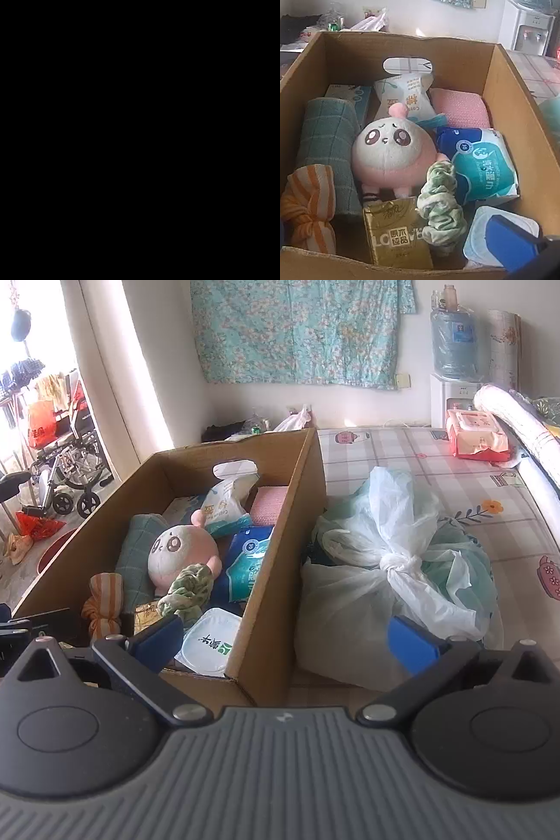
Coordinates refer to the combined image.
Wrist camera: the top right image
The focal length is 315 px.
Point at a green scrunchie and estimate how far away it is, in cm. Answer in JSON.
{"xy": [441, 198], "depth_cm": 26.8}
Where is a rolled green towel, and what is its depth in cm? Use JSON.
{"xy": [327, 144], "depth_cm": 34.1}
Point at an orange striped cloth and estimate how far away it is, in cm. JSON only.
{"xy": [310, 203], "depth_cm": 28.2}
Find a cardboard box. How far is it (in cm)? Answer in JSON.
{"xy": [546, 161], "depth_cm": 27.1}
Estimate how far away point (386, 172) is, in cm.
32.9
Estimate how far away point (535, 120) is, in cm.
30.3
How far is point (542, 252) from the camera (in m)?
0.084
